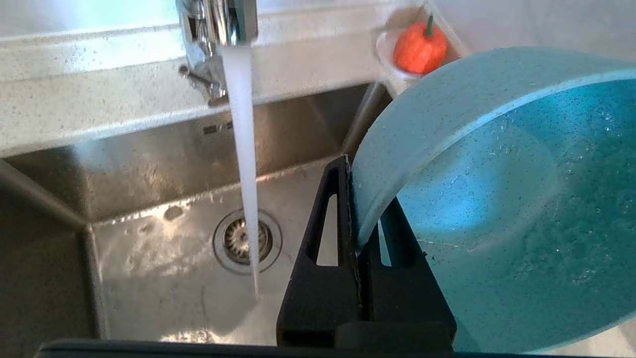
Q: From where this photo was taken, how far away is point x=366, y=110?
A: around 21.4 in
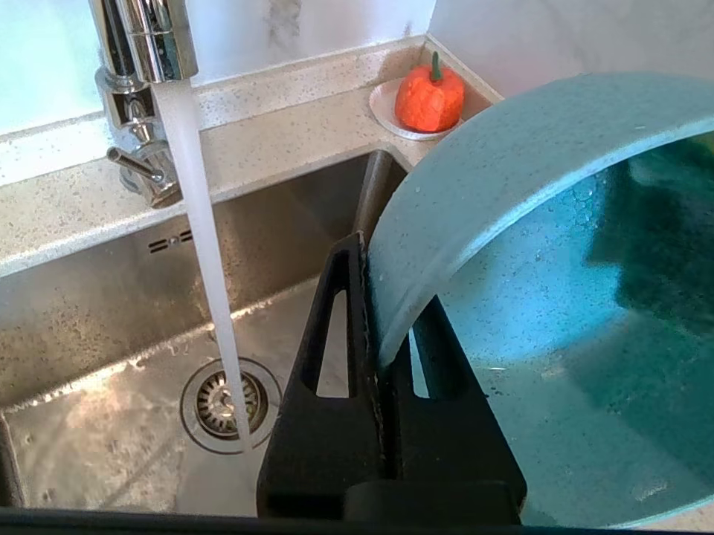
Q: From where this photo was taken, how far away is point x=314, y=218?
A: around 22.4 in
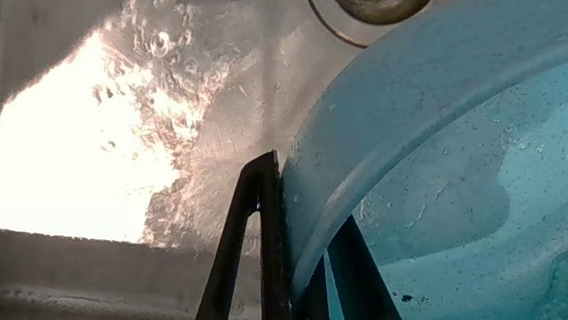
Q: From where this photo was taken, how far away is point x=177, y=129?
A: around 12.8 in
